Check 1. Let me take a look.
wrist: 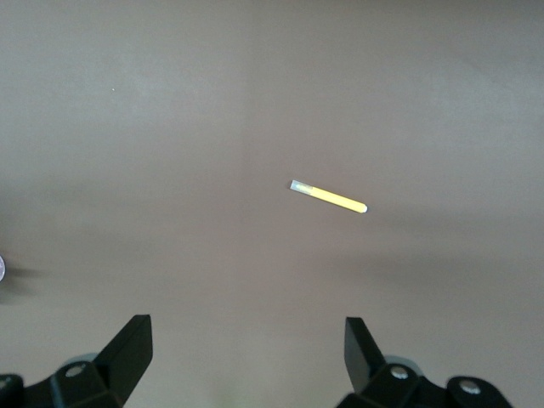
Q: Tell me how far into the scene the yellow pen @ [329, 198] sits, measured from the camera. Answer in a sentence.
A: The distance between the camera and the yellow pen @ [329, 198] comes out to 54.5 cm.
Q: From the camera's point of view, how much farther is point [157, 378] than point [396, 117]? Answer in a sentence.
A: The range offset of point [157, 378] beyond point [396, 117] is 12.0 cm.
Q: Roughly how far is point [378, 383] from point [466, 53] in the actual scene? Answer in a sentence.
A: The distance of point [378, 383] from point [466, 53] is about 55.4 cm.
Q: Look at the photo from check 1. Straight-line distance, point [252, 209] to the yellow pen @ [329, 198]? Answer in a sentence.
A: From point [252, 209] to the yellow pen @ [329, 198] it is 12.9 cm.
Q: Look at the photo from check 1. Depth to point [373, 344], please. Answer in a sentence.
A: Point [373, 344] is at a depth of 12.2 cm.
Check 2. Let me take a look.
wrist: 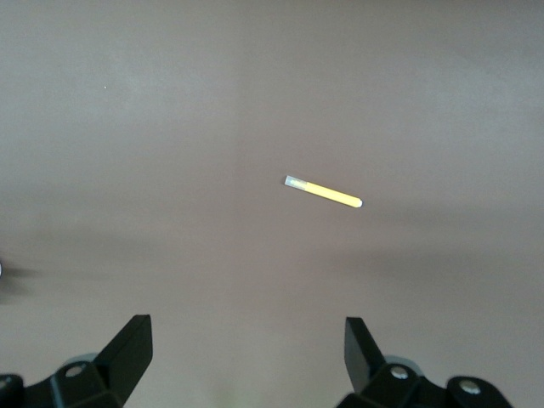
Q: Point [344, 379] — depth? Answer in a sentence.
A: Point [344, 379] lies at roughly 62.9 cm from the camera.
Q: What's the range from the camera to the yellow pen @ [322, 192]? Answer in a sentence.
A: The yellow pen @ [322, 192] has a depth from the camera of 54.2 cm.
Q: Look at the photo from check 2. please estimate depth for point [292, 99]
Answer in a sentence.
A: Seen from the camera, point [292, 99] lies at a depth of 51.7 cm.
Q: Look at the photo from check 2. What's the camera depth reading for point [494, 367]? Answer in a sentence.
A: In camera coordinates, point [494, 367] has a depth of 61.3 cm.
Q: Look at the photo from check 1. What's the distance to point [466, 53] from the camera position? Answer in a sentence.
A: The camera sees point [466, 53] at a depth of 49.6 cm.
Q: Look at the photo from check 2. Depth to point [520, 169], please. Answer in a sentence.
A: The distance between the lens and point [520, 169] is 52.9 cm.
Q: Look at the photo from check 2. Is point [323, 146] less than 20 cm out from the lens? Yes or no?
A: No.
